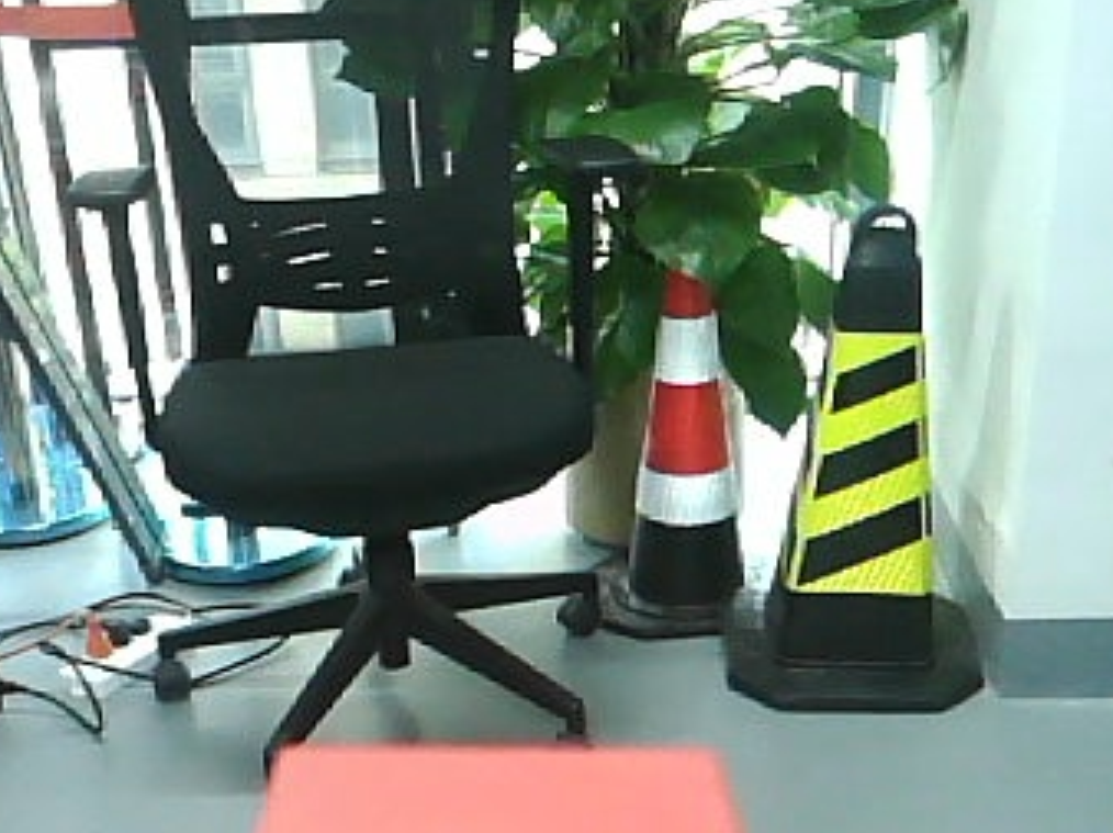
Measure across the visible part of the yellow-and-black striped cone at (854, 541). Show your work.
True size ≈ 60.2 cm
Endpoints: (854, 232), (854, 709)
Size in the image = 709 - 232 = 477 px
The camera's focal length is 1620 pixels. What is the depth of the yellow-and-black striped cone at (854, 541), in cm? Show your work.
Depth = focal length * true size / size in the image = 1620 * 60.2 / 477 = 204.5 cm
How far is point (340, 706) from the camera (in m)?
2.24
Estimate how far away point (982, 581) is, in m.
2.17
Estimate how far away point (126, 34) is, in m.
2.47
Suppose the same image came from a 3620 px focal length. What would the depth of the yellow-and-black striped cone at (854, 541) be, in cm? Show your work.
Depth = focal length * true size / size in the image = 3620 * 60.2 / 477 = 456.9 cm
